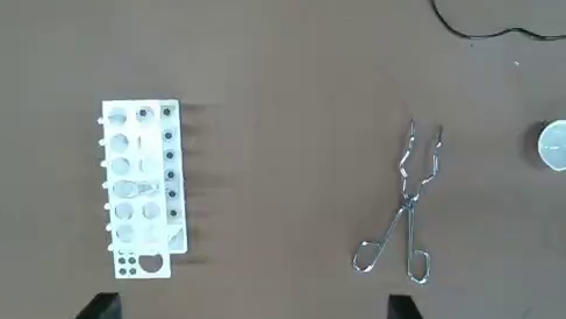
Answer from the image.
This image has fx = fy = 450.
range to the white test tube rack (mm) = 557
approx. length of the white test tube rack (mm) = 219
